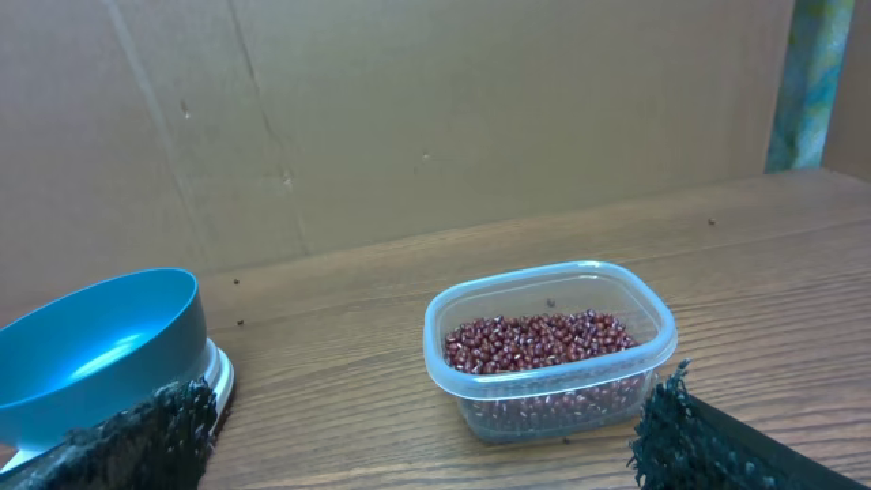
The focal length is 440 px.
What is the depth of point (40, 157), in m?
0.57
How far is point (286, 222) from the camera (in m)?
0.62
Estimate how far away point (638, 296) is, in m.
0.30
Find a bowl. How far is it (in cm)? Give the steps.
Pixel: (558, 400)
Endpoints: (430, 374), (675, 327)
Apparent size = sqrt((675 - 430)^2 + (374 - 327)^2) = 249 px
Physical size ≈ 14.6 cm
Distance = focal length * physical size / apparent size = 440 * 14.6 / 249 = 25.8 cm
